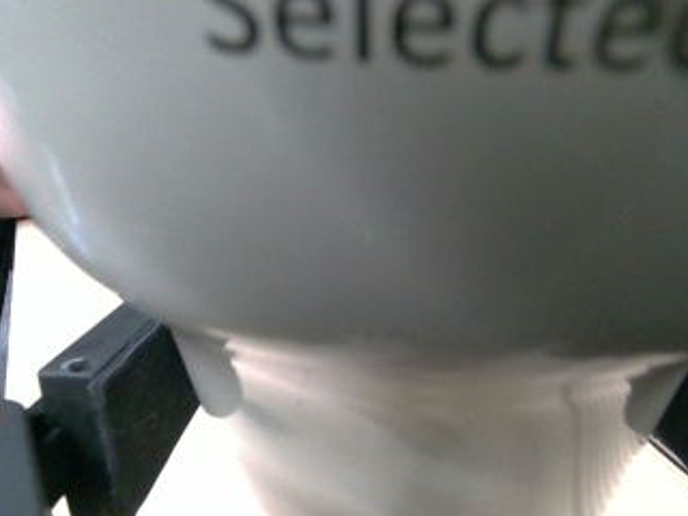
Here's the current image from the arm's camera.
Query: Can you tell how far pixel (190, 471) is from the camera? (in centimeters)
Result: Depth: 17.7 centimeters.
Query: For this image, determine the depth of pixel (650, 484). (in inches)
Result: It's 6.3 inches away.
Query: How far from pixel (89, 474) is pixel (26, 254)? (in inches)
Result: It comes to 11.6 inches.
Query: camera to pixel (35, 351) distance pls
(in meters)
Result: Approximately 0.233 meters.
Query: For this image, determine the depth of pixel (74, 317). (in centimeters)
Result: 25.4 centimeters or so.
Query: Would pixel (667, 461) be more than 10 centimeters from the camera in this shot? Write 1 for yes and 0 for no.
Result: 1
